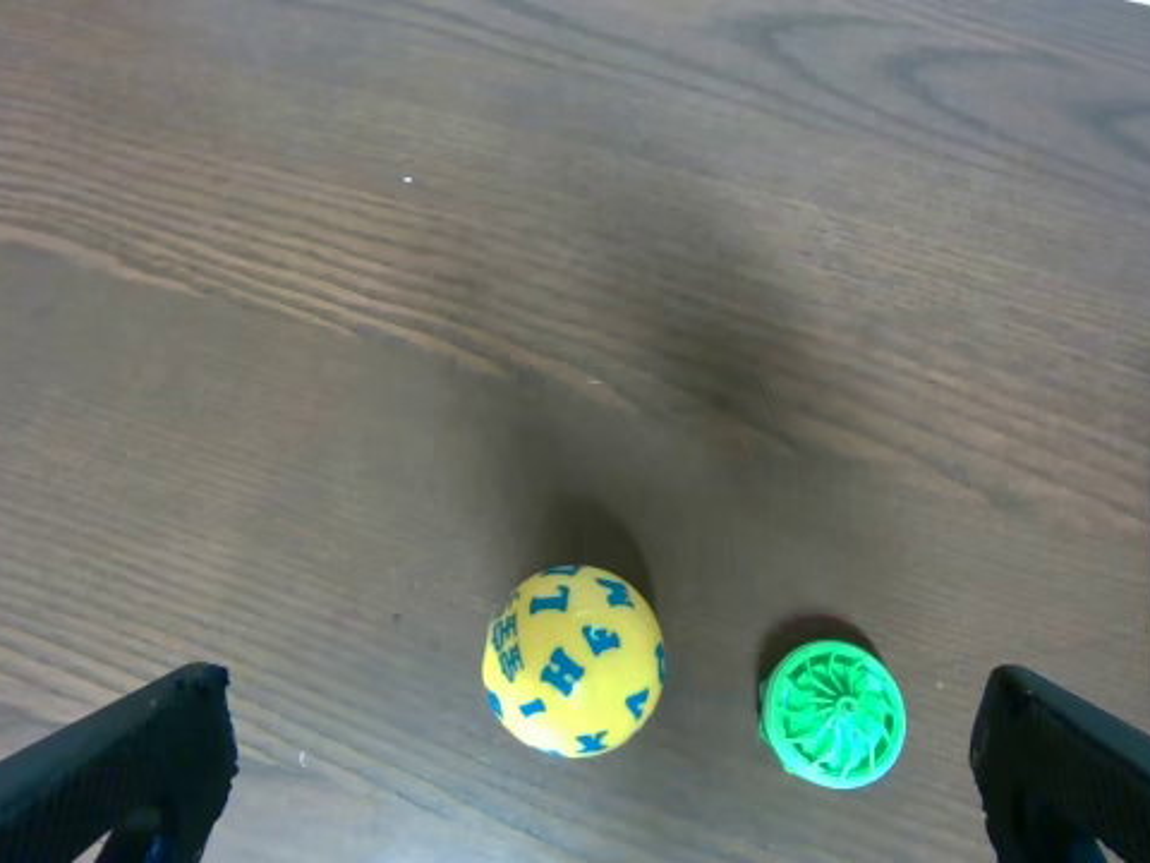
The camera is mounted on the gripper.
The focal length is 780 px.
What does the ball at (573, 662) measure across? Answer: 6.1 cm
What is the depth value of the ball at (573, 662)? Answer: 25.1 cm
